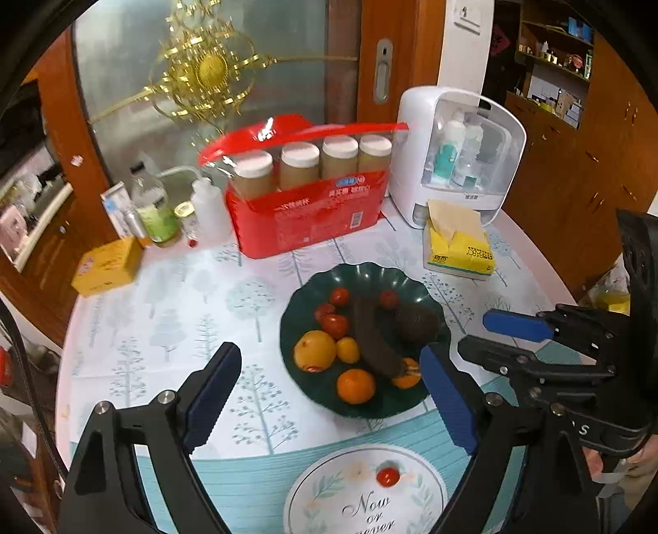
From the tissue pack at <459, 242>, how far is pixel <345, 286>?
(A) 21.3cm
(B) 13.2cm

A

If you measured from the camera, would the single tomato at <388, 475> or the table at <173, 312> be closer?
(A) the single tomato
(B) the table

A

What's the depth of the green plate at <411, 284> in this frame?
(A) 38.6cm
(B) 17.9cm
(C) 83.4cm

A

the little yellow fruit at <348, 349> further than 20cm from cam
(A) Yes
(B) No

A

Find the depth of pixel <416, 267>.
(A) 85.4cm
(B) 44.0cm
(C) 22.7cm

B

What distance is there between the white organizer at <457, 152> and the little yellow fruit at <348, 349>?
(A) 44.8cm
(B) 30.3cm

A

